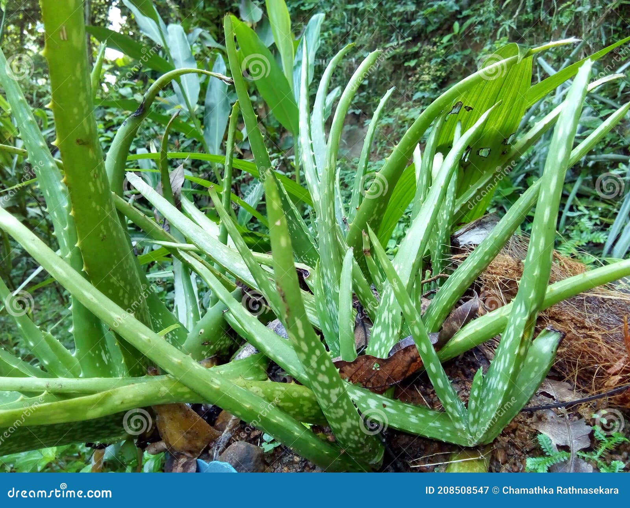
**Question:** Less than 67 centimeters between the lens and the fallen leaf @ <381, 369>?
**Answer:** Yes

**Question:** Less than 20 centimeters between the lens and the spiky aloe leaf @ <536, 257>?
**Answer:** No

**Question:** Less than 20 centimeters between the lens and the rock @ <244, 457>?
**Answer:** No

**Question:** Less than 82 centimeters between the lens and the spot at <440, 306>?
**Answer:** Yes

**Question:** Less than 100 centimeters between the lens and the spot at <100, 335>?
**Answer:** Yes

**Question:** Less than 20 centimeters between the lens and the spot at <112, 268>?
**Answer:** No

